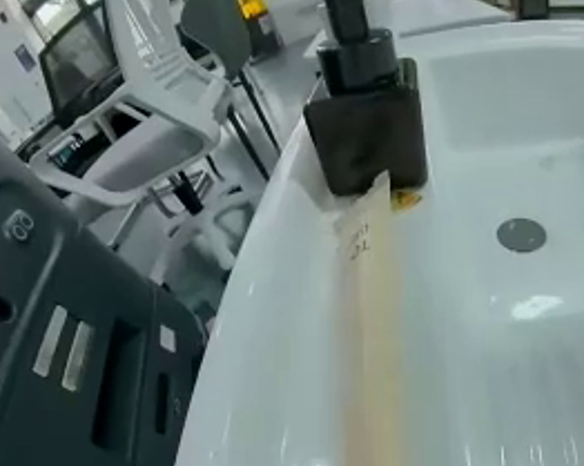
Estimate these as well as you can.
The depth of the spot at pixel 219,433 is 11.1 cm.
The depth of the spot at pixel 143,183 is 84.7 cm.
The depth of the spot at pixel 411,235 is 18.3 cm.
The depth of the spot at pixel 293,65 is 365.3 cm.
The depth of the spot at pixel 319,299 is 16.0 cm.
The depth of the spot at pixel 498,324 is 27.3 cm.
